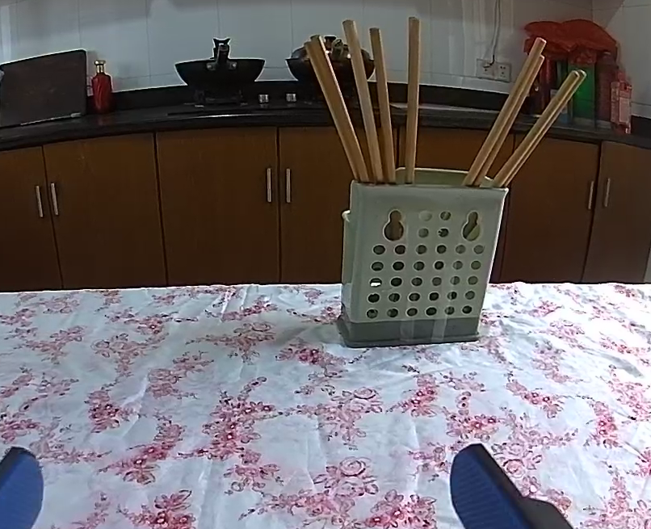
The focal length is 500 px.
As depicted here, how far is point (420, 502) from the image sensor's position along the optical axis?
25.7 centimetres

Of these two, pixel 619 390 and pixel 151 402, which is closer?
pixel 151 402

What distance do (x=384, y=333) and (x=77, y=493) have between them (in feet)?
0.917

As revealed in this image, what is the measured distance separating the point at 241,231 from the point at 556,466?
4.504 ft

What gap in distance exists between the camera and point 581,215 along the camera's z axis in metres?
1.687

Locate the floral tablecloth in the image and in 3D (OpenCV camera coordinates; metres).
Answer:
(220, 435), at (-0.067, 0.111, 0.305)

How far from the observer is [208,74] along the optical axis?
1547mm

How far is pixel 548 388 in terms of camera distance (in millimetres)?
369

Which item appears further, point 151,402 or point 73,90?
point 73,90

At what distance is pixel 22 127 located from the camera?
163.6 centimetres

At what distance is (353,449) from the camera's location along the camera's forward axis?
11.80 inches

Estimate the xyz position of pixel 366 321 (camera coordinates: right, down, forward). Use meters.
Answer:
(0.035, 0.047, 0.420)

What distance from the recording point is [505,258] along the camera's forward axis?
67.51 inches

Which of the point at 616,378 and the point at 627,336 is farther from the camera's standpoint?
the point at 627,336

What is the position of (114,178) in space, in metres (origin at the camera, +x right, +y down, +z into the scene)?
(-0.654, -0.285, 1.450)

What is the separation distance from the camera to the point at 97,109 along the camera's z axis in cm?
181.3

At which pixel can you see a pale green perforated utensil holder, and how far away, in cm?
(419, 266), 41.1 cm

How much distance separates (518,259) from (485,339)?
1.391 meters

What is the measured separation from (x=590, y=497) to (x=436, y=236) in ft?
0.760
